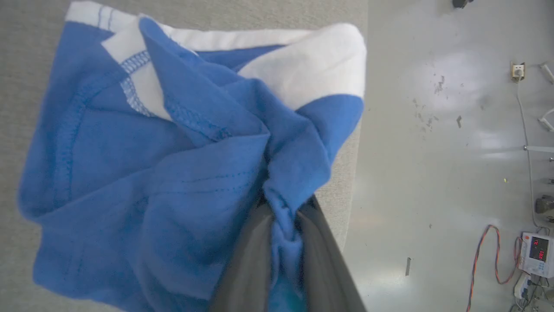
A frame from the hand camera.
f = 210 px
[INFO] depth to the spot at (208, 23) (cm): 16
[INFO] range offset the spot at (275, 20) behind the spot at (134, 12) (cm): 5
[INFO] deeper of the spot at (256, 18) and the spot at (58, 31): spot at (256, 18)
